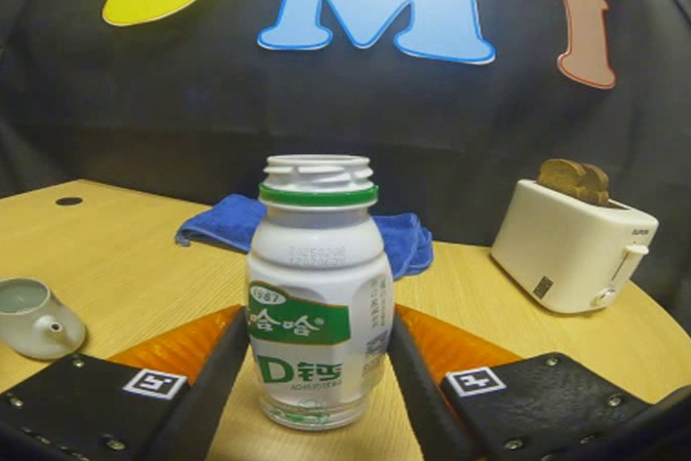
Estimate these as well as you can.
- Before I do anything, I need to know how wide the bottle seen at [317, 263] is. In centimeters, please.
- The bottle seen at [317, 263]: about 5.5 cm.
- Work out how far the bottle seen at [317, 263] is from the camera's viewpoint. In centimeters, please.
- That's 10.9 cm.
